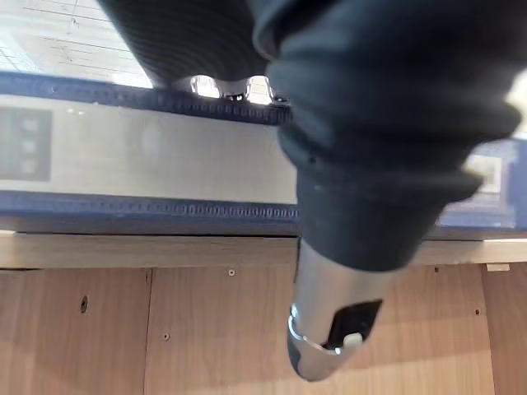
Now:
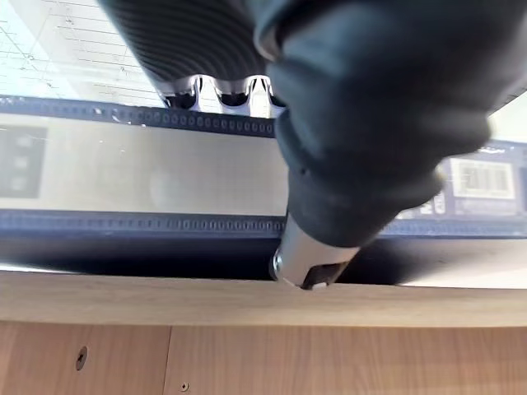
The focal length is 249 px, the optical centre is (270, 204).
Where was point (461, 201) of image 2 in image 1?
hidden
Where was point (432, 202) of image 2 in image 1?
hidden
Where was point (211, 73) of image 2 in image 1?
on the gripper
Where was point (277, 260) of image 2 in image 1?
on the gripper
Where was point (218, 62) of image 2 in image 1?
on the gripper
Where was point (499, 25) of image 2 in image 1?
on the gripper
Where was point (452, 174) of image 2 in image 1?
hidden
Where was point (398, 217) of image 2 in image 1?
hidden
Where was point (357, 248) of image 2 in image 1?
on the gripper
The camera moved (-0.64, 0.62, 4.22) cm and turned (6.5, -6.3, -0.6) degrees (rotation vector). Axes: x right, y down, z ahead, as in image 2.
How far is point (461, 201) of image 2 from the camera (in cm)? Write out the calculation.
Match in image 1: hidden, so can't triangulate
Depth: about 11.1 cm
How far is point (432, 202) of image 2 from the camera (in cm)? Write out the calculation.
Match in image 1: hidden, so can't triangulate
Depth: about 10.9 cm
